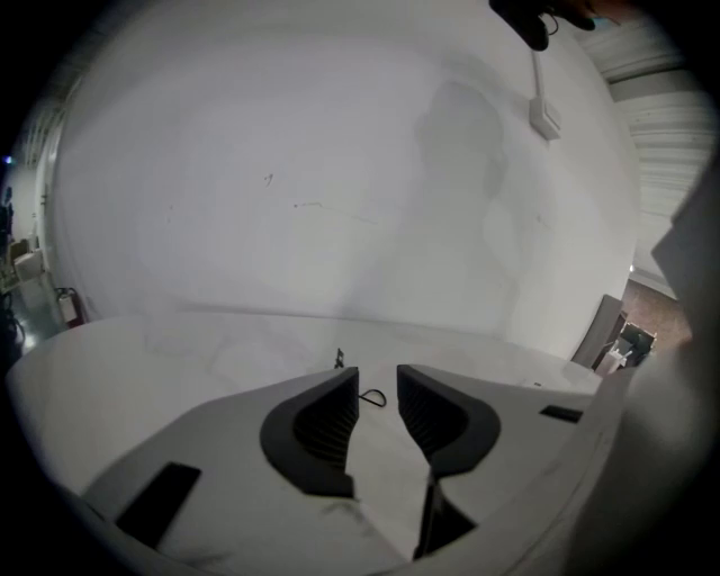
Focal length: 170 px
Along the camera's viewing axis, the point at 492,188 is 26.2 cm out.
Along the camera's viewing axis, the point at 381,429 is 12.7 cm out.
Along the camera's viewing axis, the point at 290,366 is 17.1 cm out.
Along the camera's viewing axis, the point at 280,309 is 28.0 cm out.
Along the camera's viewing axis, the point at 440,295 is 31.7 cm out.
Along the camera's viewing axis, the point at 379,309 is 30.8 cm out.
